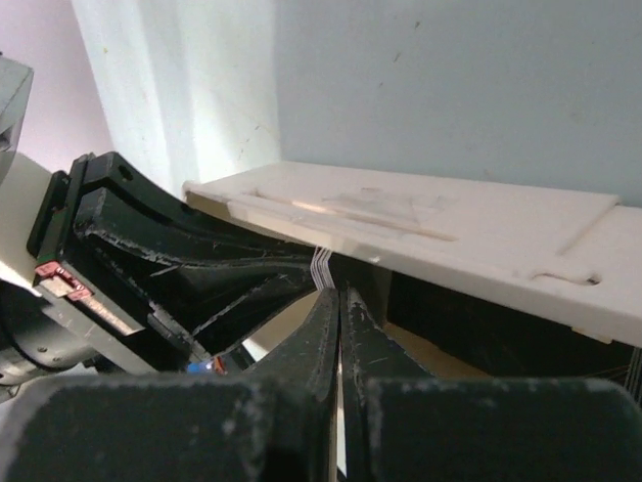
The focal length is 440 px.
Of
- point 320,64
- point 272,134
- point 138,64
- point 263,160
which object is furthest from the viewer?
point 138,64

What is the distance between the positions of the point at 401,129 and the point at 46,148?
62.5 centimetres

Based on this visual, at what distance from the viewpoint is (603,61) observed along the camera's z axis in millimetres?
112

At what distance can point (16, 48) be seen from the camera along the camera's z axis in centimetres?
53.8

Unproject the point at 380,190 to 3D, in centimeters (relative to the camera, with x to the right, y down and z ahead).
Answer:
(2.4, -2.0, 17.1)

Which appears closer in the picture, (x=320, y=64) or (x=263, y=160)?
(x=320, y=64)

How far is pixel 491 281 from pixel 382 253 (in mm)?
33

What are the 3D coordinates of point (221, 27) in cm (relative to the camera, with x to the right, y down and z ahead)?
(-5.8, -12.6, 26.2)

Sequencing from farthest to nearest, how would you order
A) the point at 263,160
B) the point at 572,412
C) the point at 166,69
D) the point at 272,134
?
1. the point at 166,69
2. the point at 263,160
3. the point at 272,134
4. the point at 572,412

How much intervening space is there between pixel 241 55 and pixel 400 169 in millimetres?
129

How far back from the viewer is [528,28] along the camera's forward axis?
0.123 metres

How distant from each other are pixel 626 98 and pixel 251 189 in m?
0.149

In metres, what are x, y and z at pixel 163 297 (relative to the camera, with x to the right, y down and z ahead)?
(-0.068, 0.024, 0.194)

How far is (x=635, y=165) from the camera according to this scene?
0.378 ft

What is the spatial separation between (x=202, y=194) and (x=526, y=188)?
5.67 inches

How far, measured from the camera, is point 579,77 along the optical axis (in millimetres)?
118

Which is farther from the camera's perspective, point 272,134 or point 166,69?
point 166,69

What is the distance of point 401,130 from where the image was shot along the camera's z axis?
17.9 cm

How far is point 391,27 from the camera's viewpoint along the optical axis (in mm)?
162

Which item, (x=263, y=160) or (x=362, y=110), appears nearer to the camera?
(x=362, y=110)

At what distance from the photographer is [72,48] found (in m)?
0.573

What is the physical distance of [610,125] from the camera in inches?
4.57

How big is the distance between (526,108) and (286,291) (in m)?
0.136
